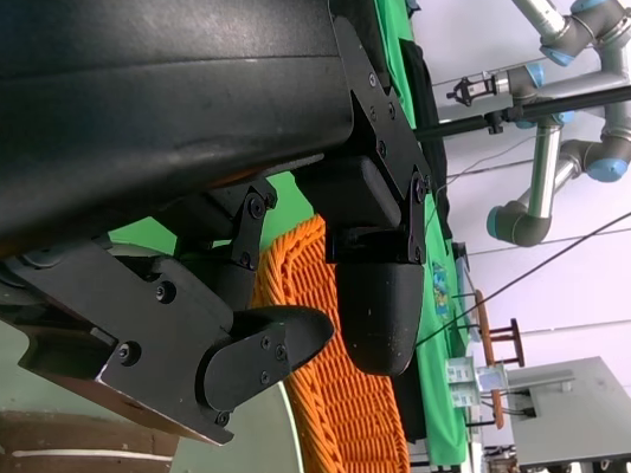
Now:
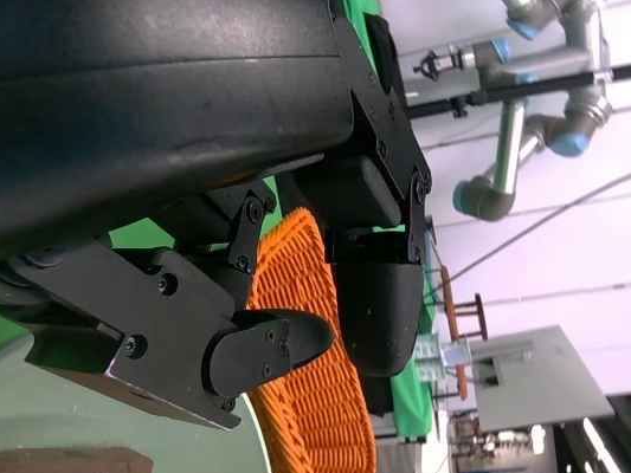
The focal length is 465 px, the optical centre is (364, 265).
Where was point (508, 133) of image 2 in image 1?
[543, 156]
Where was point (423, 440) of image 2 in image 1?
[457, 469]
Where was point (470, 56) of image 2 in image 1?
[504, 81]
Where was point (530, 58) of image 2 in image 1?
[565, 84]
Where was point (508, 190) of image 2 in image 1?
[544, 215]
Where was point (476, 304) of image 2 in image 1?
[512, 329]
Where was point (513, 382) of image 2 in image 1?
[552, 414]
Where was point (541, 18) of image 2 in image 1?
[575, 44]
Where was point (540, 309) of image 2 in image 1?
[579, 340]
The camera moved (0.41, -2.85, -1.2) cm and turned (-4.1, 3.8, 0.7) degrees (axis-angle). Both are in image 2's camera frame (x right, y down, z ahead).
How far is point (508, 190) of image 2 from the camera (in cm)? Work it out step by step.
Match in image 1: (544, 215)
Lens distortion: small
Corrected for the turn = (544, 215) rotated by (4.1, -3.8, -0.7) degrees = (510, 181)
Parallax in y = 181 - 190 = -9 px, too small to triangulate
Depth by eye ≈ 143.6 cm
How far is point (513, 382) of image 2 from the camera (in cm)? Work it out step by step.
Match in image 1: (552, 414)
Lens distortion: small
Corrected for the turn = (552, 414) rotated by (4.1, -3.8, -0.7) degrees = (515, 373)
Parallax in y = 373 - 382 = -9 px, too small to triangulate
Depth by eye ≈ 140.0 cm
